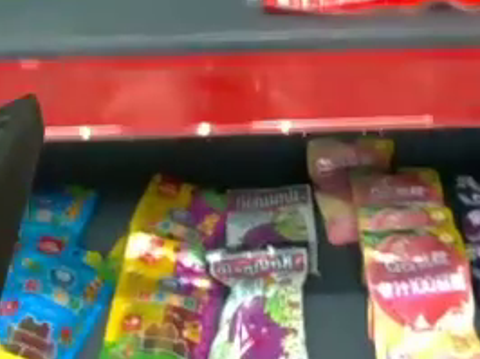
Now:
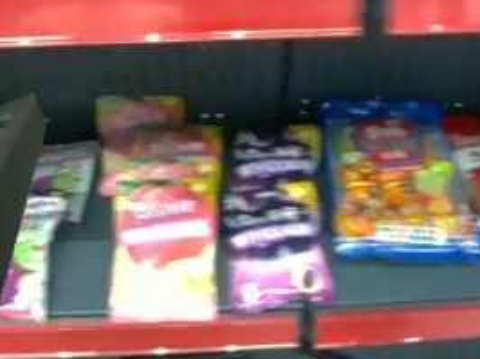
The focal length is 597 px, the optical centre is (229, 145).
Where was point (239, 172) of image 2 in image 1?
[469, 219]
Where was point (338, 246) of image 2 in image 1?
out of view
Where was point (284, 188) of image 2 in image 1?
out of view
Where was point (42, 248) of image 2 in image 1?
[298, 304]
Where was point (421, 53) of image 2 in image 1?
out of view
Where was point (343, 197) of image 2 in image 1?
out of view
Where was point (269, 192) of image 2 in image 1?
out of view
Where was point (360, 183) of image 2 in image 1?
out of view
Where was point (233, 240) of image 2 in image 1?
out of view
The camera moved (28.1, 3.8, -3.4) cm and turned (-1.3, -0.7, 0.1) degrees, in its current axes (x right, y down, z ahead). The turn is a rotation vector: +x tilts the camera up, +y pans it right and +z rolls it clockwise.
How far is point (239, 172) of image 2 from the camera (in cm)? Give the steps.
Match in image 1: (469, 219)
Lens distortion: small
Without the rotation = (469, 219) rotated by (1.3, 0.7, -0.1) degrees = (477, 205)
Shift in x = 477 − 239 = 238 px
Pixels from centre = 477 − 229 = 248 px
Depth = (focal length × move right − pixels from centre × move ahead) ÷ shift = (597 × 28.1 − 248 × (-3.4)) ÷ 238 = (16775.7 − (-843.2)) ÷ 238 = 17618.9 ÷ 238 = 74.0 cm
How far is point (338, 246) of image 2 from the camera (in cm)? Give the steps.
Match in image 1: out of view, so can't triangulate
Depth by eye ≈ 65.3 cm
